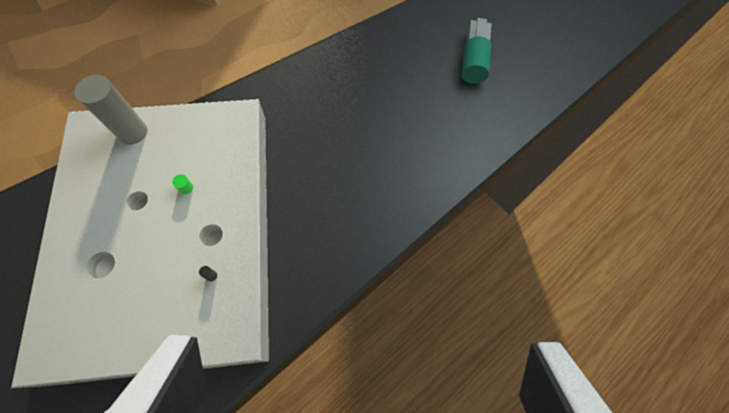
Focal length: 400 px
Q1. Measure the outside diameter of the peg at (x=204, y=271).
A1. 0.5 centimetres.

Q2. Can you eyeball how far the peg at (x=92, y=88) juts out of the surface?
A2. 3.1 centimetres.

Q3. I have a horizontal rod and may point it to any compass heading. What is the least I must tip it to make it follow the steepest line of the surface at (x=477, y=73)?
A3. 90°.

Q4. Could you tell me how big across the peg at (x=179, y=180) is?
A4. 0.7 centimetres.

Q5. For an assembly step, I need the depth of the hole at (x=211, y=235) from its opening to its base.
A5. 0.8 centimetres.

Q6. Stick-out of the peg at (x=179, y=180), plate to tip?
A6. 0.7 centimetres.

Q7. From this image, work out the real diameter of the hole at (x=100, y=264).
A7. 1.1 centimetres.

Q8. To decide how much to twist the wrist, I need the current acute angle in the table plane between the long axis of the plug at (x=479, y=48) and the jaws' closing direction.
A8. 81°.

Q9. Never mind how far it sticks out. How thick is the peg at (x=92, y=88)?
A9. 1.4 centimetres.

